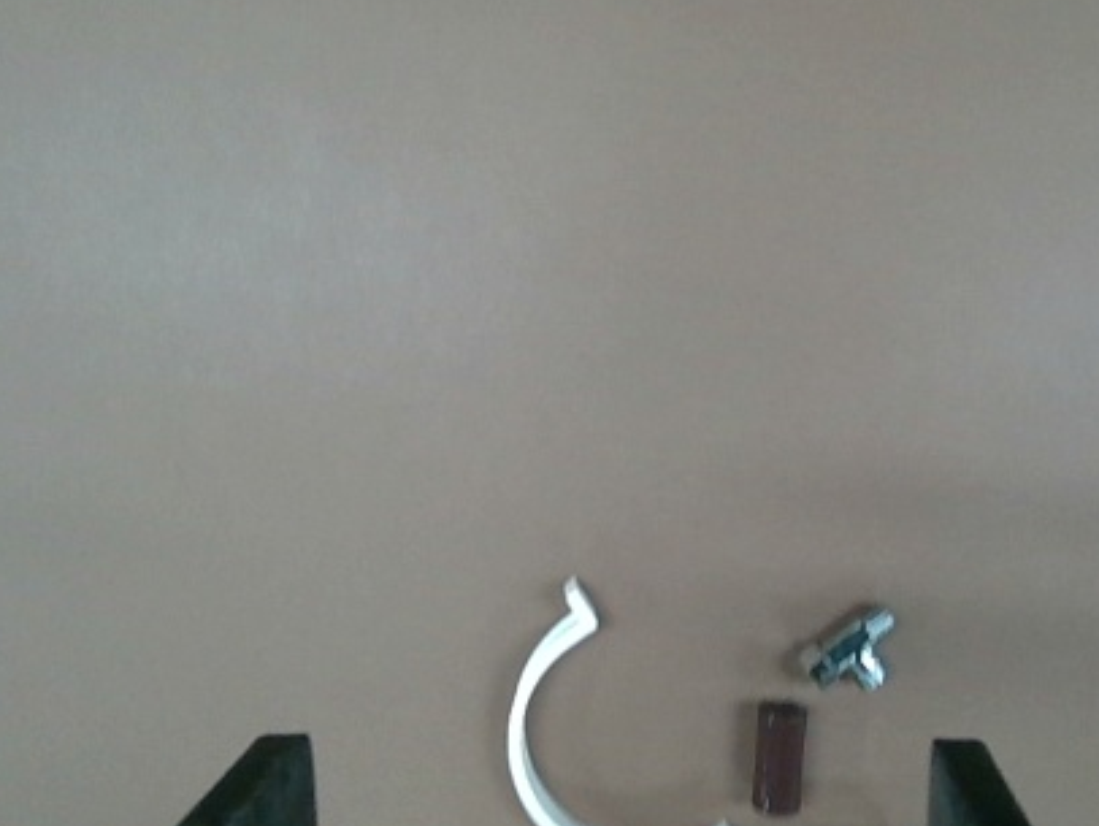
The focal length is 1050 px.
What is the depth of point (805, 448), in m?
0.623
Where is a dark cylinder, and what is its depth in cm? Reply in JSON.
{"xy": [778, 767], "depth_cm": 60.7}
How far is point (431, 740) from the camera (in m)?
0.617
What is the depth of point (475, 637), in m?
0.616
